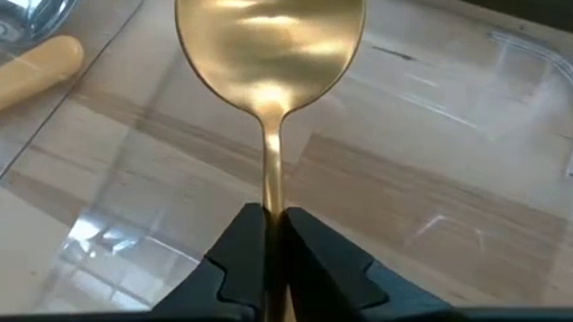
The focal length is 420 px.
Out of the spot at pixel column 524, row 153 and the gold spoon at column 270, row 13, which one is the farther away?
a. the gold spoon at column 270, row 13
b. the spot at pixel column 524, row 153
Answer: b
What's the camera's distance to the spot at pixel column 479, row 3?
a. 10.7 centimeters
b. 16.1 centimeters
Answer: b
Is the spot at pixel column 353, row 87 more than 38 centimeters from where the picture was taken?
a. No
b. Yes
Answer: a
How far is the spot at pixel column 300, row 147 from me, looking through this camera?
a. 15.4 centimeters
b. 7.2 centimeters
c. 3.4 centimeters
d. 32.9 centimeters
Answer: a
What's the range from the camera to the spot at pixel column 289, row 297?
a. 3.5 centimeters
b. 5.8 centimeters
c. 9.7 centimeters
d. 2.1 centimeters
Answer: c
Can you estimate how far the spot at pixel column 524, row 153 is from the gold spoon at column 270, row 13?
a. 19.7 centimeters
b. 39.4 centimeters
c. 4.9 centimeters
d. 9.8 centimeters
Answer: d
